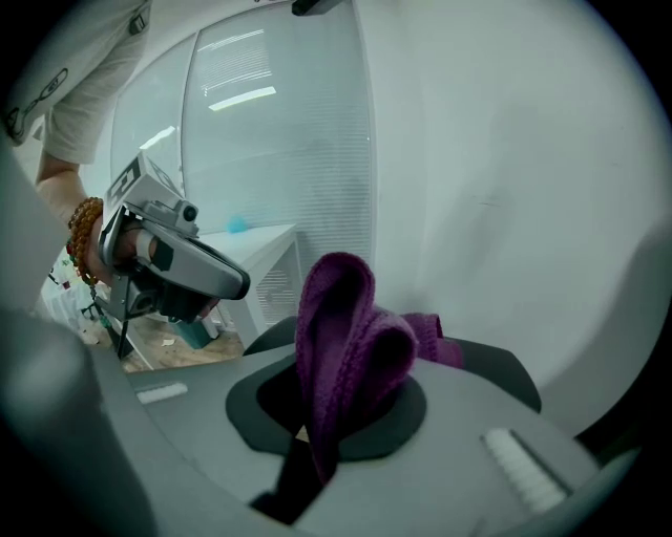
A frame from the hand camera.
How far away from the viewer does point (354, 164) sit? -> 0.698 metres.
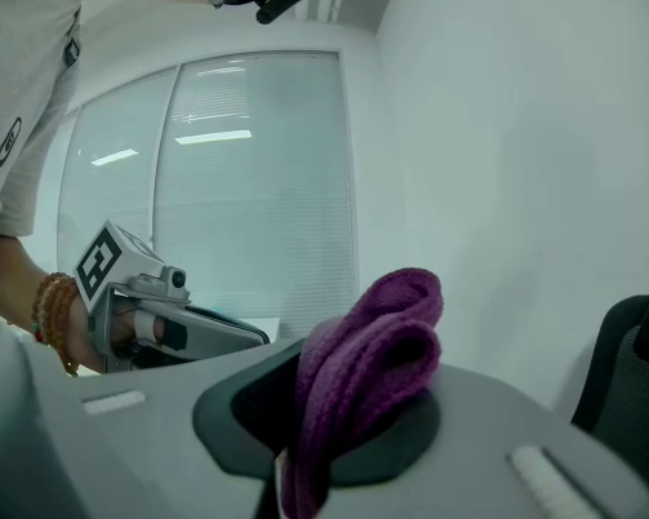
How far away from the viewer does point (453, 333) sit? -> 0.696 metres.
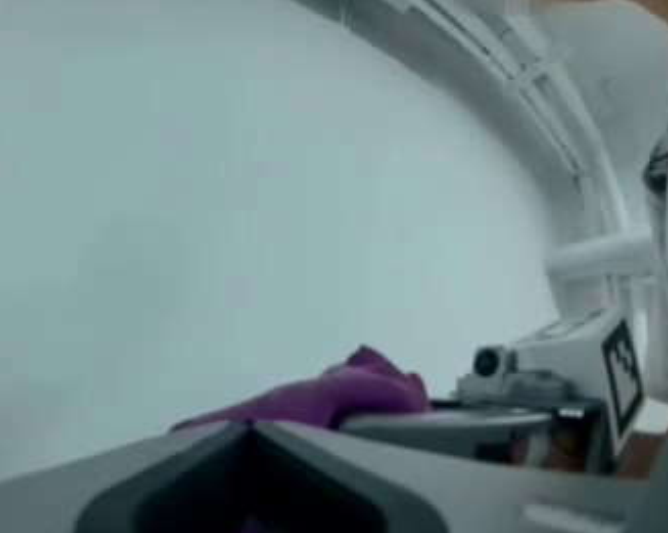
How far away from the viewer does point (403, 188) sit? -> 1.210 metres.
